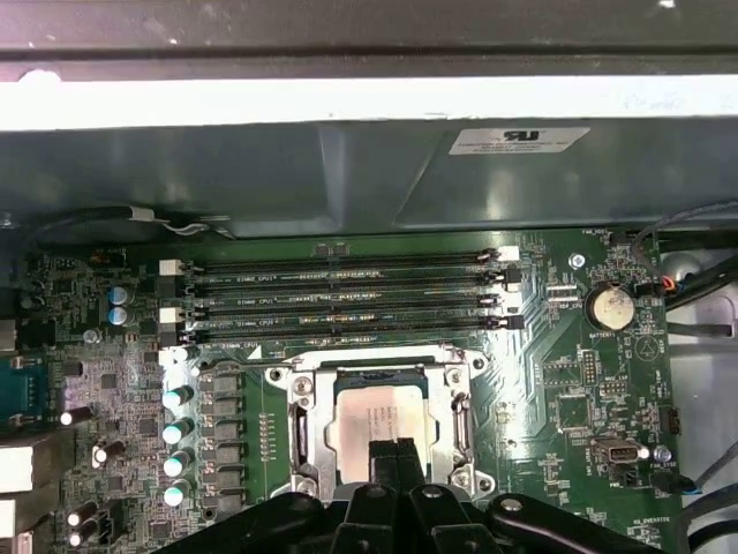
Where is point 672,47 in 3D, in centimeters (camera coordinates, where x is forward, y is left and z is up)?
(7.0, -4.7, 3.6)

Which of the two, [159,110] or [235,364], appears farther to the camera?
[235,364]

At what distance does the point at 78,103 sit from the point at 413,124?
0.049m

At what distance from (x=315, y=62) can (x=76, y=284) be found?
19.1 cm

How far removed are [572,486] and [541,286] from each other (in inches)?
3.75

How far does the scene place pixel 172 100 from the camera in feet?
0.216

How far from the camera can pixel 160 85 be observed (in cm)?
6.6

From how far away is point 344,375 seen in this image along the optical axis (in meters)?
0.206

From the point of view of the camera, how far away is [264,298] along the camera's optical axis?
0.690ft

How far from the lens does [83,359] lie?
0.205 meters

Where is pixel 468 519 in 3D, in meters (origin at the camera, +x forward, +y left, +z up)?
(0.099, -0.022, -0.052)

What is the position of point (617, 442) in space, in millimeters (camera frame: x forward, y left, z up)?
(211, -117, -75)

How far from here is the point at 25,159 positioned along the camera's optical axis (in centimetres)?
11.3

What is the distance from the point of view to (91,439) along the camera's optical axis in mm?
202

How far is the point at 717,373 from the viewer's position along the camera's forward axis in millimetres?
237

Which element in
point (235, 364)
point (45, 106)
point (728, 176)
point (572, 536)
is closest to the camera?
point (45, 106)

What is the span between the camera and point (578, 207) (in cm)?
18.3

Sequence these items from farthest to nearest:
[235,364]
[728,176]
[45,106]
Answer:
[235,364] > [728,176] > [45,106]

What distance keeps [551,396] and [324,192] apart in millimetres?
147

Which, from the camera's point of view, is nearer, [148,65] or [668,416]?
[148,65]

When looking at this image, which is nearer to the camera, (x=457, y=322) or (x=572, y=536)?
(x=572, y=536)

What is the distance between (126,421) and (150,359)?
0.030m

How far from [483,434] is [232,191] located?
155mm
